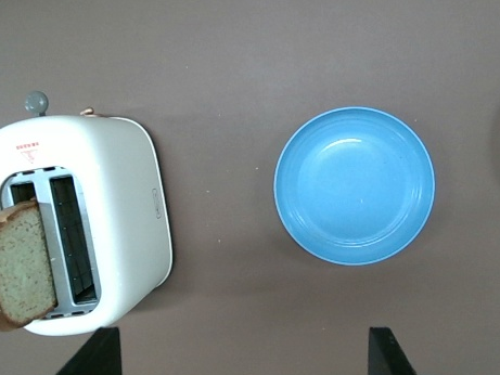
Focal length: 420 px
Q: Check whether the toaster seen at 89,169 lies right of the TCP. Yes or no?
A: no
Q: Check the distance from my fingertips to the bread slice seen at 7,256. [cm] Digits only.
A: 29.6
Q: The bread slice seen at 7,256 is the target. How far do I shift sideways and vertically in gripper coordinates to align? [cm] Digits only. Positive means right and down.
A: -22.1, 2.4
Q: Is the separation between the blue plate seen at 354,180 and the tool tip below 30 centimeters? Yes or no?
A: no
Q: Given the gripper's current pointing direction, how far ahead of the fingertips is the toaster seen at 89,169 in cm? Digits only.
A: 24.4
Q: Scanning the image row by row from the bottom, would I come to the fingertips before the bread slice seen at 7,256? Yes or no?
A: yes
